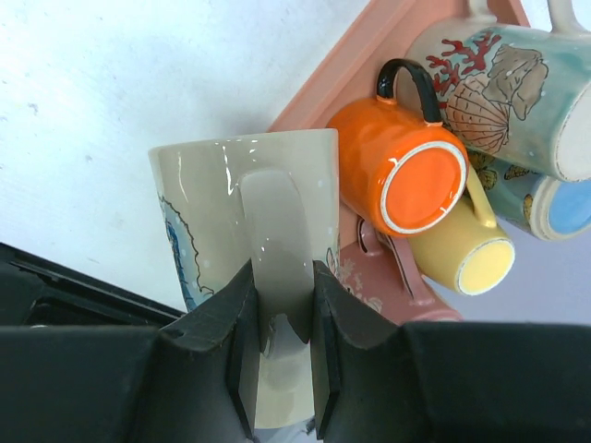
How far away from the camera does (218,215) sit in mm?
148

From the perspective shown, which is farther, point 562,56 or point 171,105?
point 171,105

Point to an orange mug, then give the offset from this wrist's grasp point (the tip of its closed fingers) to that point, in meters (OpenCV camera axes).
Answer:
[397, 161], offset (0.069, -0.056, 0.081)

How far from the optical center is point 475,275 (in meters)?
0.283

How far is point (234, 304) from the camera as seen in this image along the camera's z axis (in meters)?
0.093

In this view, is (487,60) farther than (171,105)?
No

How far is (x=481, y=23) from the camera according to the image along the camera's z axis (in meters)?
0.253

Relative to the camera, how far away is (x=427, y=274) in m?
0.309

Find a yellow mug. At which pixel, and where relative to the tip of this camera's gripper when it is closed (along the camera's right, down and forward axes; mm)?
[471,259], offset (138, 11, 125)

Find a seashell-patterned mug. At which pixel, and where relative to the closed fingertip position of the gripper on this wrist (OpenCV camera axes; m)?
[517,83], offset (0.133, -0.098, 0.059)

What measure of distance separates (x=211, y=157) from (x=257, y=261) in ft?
0.175

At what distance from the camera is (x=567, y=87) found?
7.39 inches

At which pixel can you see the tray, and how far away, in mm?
(337, 69), 269 mm

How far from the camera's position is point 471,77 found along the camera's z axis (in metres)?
0.234

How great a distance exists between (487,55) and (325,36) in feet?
0.380

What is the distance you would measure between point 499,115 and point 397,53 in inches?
4.13

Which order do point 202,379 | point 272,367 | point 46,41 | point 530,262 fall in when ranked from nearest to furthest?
point 202,379
point 272,367
point 46,41
point 530,262

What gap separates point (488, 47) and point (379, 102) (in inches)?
3.09

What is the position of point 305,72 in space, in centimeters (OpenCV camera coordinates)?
(0.9, -11.6, 28.5)

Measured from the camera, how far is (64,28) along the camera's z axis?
0.732 feet

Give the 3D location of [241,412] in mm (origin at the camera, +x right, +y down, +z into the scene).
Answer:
(-11, 41, 78)
